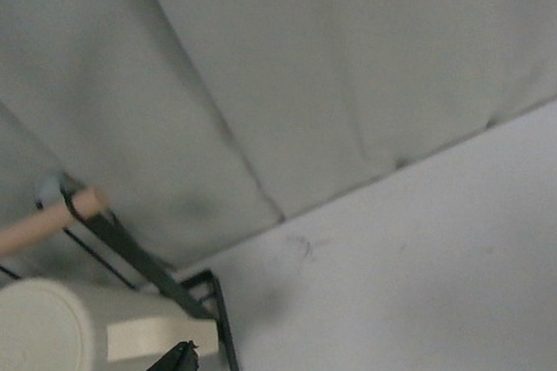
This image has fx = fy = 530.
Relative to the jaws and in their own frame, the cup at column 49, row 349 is 5.8 in to the left, 4.1 in down and 4.2 in forward.
